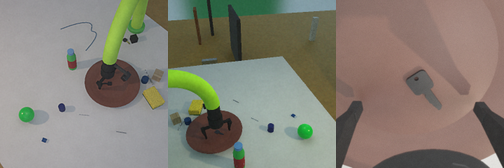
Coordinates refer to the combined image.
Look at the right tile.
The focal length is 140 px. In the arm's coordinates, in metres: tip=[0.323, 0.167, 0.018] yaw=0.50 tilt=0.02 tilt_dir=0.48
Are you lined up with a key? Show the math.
Key: pixel (423, 87)
Spot straight below the gripper: (417, 100)
Offset right in the image: about 0.004 m
Offset up in the image: about 0.016 m
Image right, in the arm's axes = (cos(yaw), sin(yaw)) = (cos(0.50), sin(0.50)) = (0.878, 0.479)
Image up, in the arm's axes = (-sin(yaw), cos(yaw)) = (-0.479, 0.878)
Move = offset right * image right + offset up * image up = 0.004 * (0.878, 0.479) + 0.016 * (-0.479, 0.878) = (-0.004, 0.016) m
Target = tip + move = (0.323, 0.167) + (-0.004, 0.016) = (0.319, 0.183) m
Length of the move = sqrt((-0.004)^2 + 0.016^2) = 0.016 m
Lined up (within 0.02 m)? 0.016 < 0.02, so yes
